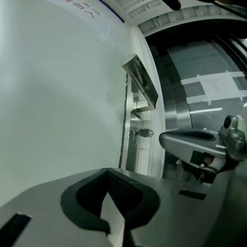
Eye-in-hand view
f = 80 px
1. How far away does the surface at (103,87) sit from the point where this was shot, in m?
It's 0.137 m away.
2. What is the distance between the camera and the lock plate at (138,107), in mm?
I'd say 198 mm.
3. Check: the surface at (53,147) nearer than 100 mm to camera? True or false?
true
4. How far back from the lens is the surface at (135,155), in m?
Estimated at 0.196 m.
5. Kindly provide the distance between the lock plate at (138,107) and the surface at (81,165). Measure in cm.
My estimate is 17.1 cm.
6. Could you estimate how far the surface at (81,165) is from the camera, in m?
0.087 m or so.
